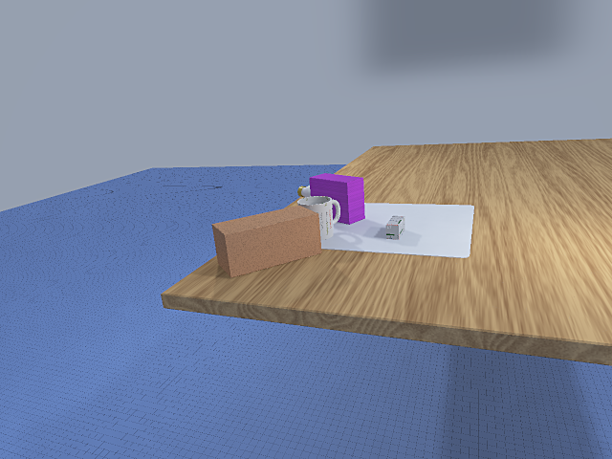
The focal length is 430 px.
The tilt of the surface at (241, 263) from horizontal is 90 degrees.
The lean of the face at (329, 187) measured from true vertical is 0 degrees.
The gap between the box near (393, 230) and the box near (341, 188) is 10 centimeters.
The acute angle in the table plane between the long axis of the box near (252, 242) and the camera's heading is 64 degrees.
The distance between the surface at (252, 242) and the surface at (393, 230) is 29 centimeters.
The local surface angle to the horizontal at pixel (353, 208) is 90 degrees.
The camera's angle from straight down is 72 degrees.
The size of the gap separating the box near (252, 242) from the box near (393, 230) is 14 centimeters.
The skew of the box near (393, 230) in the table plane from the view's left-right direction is 66 degrees.
